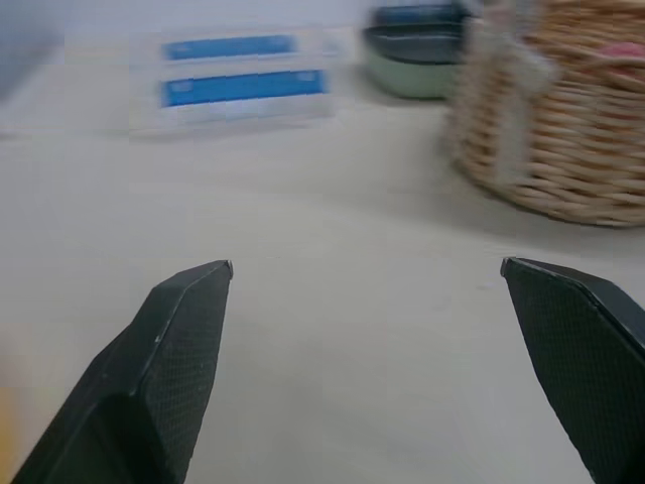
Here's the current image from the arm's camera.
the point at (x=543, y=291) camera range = 8 cm
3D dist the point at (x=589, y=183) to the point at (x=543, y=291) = 21 cm
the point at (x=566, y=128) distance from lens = 24 cm
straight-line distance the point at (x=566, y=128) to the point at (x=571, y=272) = 20 cm
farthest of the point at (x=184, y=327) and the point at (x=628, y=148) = The point at (x=628, y=148)
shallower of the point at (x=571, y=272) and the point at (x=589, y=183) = The point at (x=571, y=272)
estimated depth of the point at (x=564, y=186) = 25 cm
